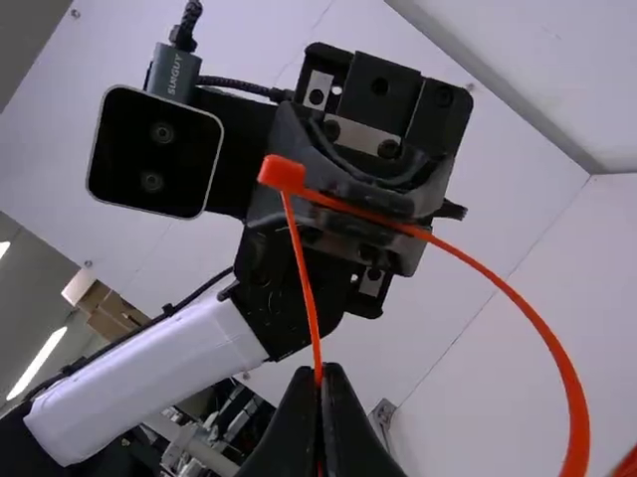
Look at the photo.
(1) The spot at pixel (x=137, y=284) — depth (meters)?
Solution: Around 0.79m.
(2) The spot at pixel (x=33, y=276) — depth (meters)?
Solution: Around 3.18m.
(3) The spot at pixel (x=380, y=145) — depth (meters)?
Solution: Around 0.14m.
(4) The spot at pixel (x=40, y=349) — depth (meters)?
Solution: Around 3.88m.
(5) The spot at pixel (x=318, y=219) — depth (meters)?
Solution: Around 0.08m.
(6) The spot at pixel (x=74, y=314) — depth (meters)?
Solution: Around 4.08m.
